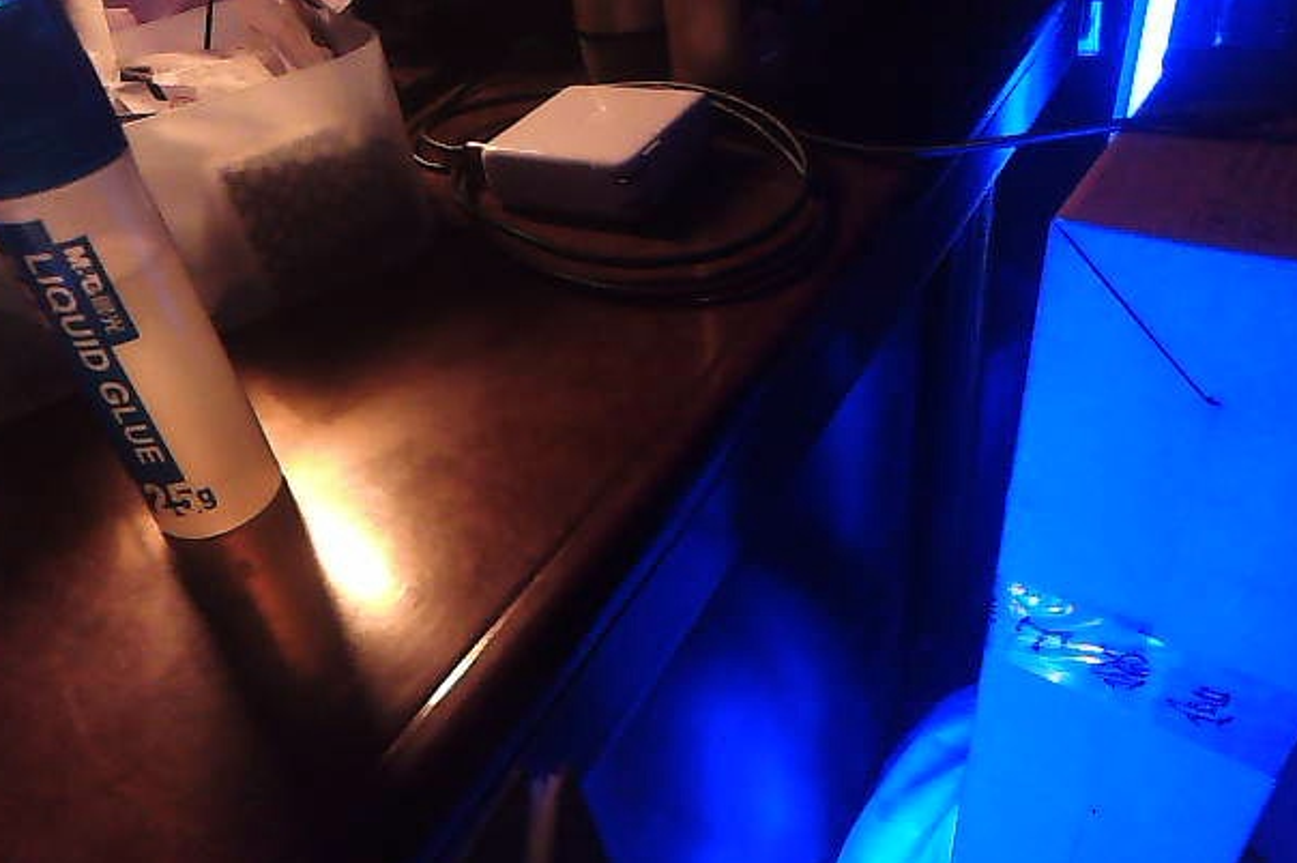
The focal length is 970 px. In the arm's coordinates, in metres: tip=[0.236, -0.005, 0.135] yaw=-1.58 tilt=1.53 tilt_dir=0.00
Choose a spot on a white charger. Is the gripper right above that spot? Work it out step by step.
White charger: at (602, 151)
Where the gripper would land: below the image
Error right in the image ≈ -0.019 m
Error up in the image ≈ 0.337 m
Image right, in the arm's axes = (cos(yaw), sin(yaw)) = (cos(-1.58), sin(-1.58)) = (-0.009, -1.000)
Image up, in the arm's axes = (-sin(yaw), cos(yaw)) = (1.000, -0.009)
Move = error right * image right + error up * image up = -0.019 * (-0.009, -1.000) + 0.337 * (1.000, -0.009) = (0.337, 0.016) m
Target = tip + move = (0.236, -0.005) + (0.337, 0.016) = (0.573, 0.011) m
Length of the move = sqrt(0.337^2 + 0.016^2) = 0.337 m
Lined up (within 0.02 m)? 0.337 >= 0.02, so no
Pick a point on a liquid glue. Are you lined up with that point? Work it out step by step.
Liquid glue: at (28, 132)
Where the gripper would land: below the image
Error right in the image ≈ -0.123 m
Error up in the image ≈ 0.151 m
Image right, in the arm's axes = (cos(yaw), sin(yaw)) = (cos(-1.58), sin(-1.58)) = (-0.009, -1.000)
Image up, in the arm's axes = (-sin(yaw), cos(yaw)) = (1.000, -0.009)
Move = error right * image right + error up * image up = -0.123 * (-0.009, -1.000) + 0.151 * (1.000, -0.009) = (0.152, 0.122) m
Target = tip + move = (0.236, -0.005) + (0.152, 0.122) = (0.388, 0.117) m
Length of the move = sqrt(0.152^2 + 0.122^2) = 0.195 m
Lined up (within 0.02 m)? 0.195 >= 0.02, so no
